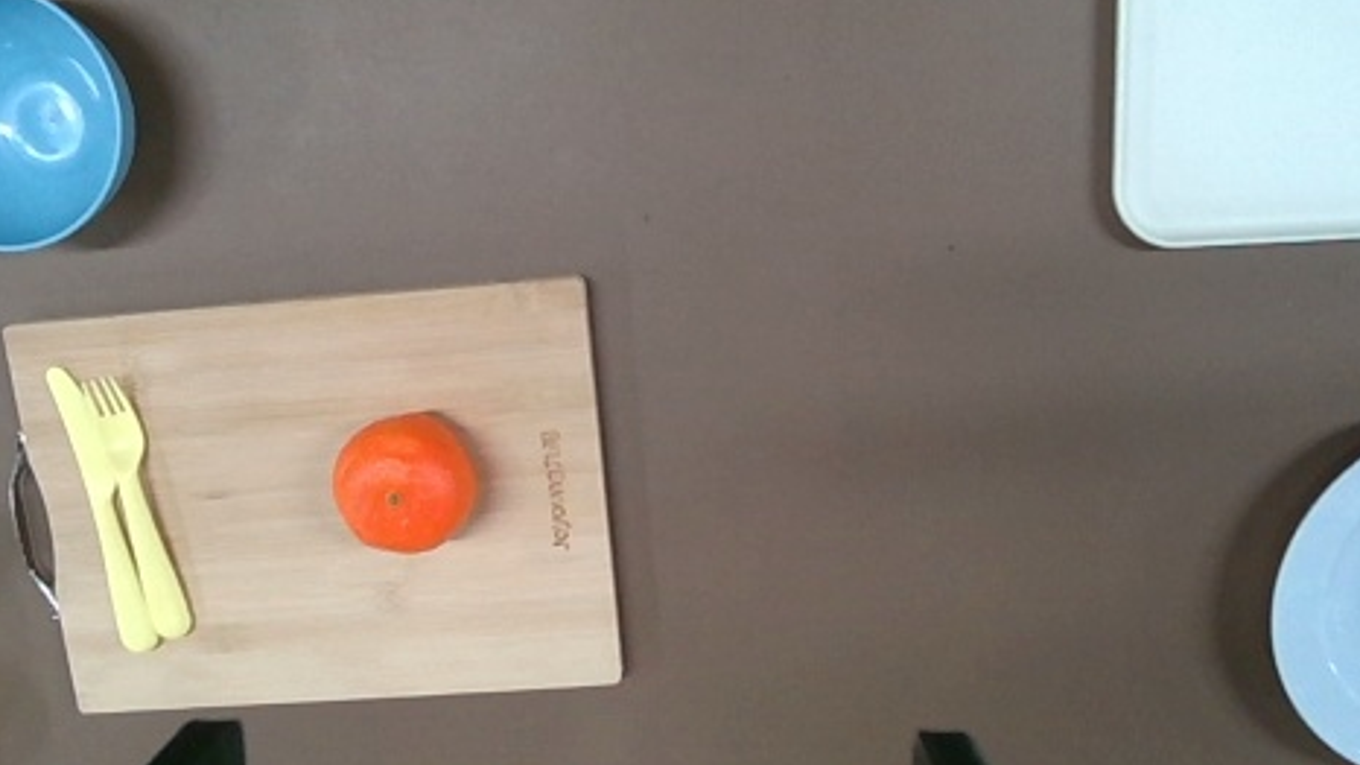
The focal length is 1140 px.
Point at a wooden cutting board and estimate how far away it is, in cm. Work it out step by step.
Location: (249, 395)
Opposite edges: (50, 526), (603, 479)
Apparent size = √((603 − 50)² + (526 − 479)²) = 555 px
Real size ≈ 32.4 cm
Distance from the camera = focal length × real size / apparent size = 1140 × 32.4 / 555 = 66.6 cm
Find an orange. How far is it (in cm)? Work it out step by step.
Location: (404, 477)
Opposite edges: (346, 517), (465, 449)
Apparent size = √((465 − 346)² + (517 − 449)²) = 137 px
Real size ≈ 7.0 cm
Distance from the camera = focal length × real size / apparent size = 1140 × 7.0 / 137 = 58.2 cm
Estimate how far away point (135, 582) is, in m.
0.651
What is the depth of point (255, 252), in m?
0.633
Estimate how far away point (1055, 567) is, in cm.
65.3
